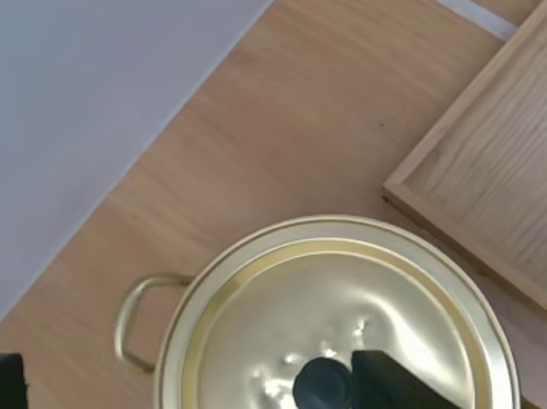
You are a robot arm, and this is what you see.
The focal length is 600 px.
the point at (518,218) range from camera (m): 0.344
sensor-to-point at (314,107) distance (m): 0.395
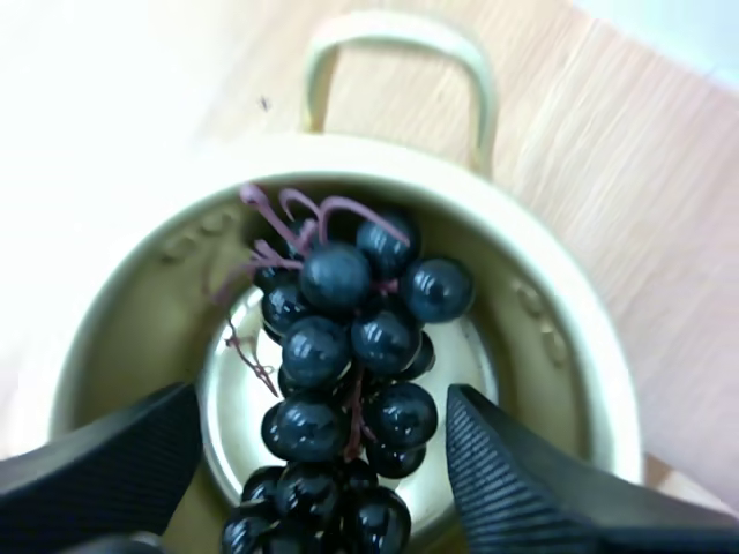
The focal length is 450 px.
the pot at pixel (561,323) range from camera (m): 0.094
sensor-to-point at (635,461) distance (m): 0.089
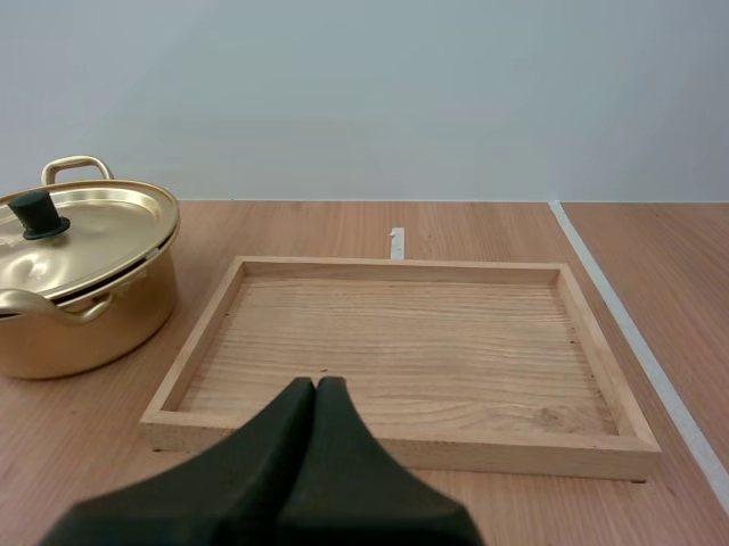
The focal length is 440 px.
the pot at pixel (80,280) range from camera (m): 0.249
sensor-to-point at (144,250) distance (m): 0.273
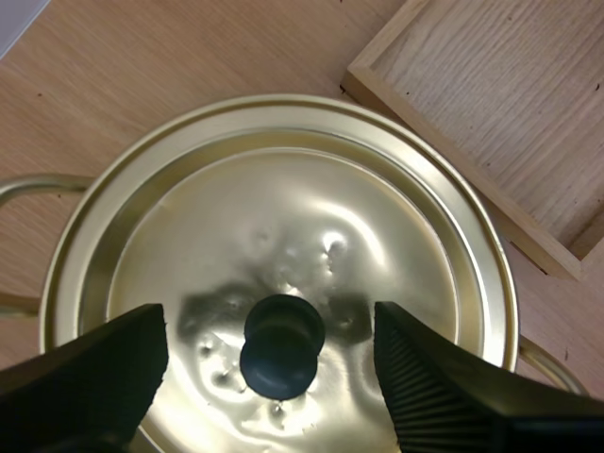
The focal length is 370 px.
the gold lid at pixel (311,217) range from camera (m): 0.134
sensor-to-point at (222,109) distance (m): 0.128
